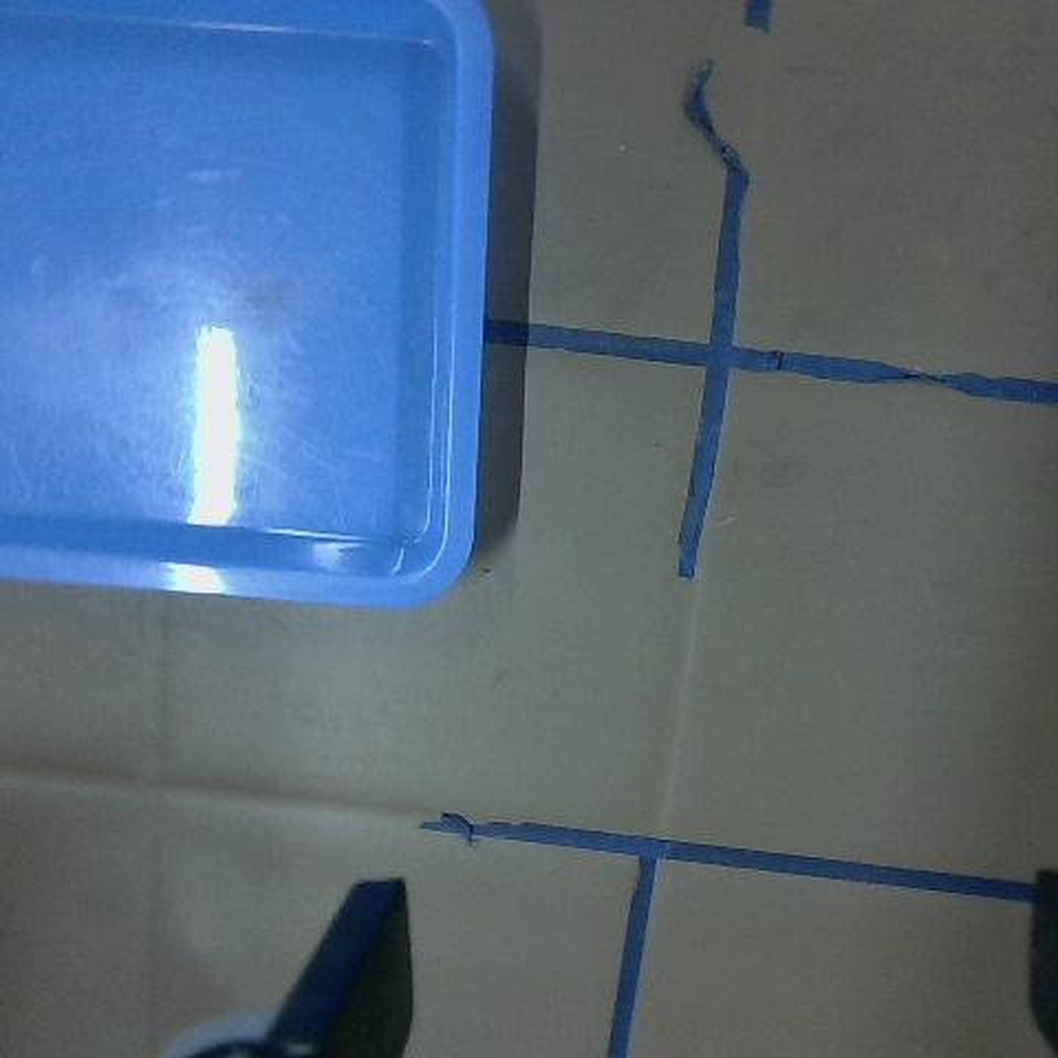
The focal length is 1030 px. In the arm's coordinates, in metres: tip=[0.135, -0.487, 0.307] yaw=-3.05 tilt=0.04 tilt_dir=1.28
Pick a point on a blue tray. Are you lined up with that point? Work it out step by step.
Blue tray: at (210, 208)
Spot straight below the gripper: (677, 553)
Gap right in the picture ≈ -0.200 m
Gap up in the picture ≈ 0.156 m
Picture right, in the arm's axes = (cos(yaw), sin(yaw)) = (cos(-3.05), sin(-3.05)) = (-0.996, -0.091)
Picture up, in the arm's axes = (-sin(yaw), cos(yaw)) = (0.091, -0.996)
Move = gap right · picture right + gap up · picture up = -0.200 · (-0.996, -0.091) + 0.156 · (0.091, -0.996) = (0.213, -0.137) m
Target = tip + move = (0.135, -0.487) + (0.213, -0.137) = (0.348, -0.624) m
Distance to move = √(0.213² + (-0.137)²) = 0.253 m
Lined up (within 0.02 m)? 0.253 ≥ 0.02, so no
